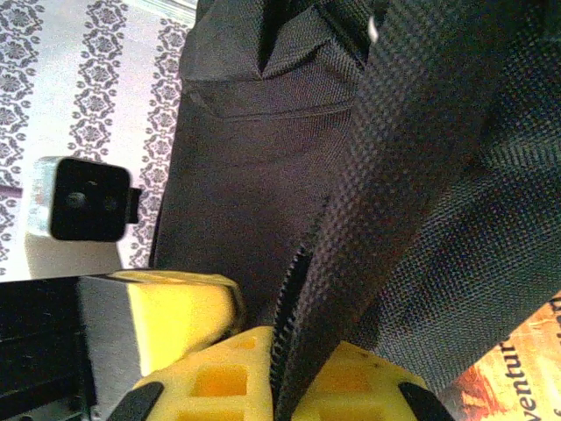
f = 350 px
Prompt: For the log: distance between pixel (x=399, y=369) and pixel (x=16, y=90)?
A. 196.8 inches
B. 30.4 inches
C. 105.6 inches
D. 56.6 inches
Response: B. 30.4 inches

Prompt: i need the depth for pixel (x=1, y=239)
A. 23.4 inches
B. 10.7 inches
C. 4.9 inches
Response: A. 23.4 inches

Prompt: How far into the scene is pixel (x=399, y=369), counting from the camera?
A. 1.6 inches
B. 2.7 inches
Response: B. 2.7 inches

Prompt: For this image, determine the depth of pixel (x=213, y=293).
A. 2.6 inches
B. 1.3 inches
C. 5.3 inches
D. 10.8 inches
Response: C. 5.3 inches

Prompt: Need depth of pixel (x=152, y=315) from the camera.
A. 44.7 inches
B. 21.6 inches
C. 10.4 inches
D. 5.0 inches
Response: D. 5.0 inches

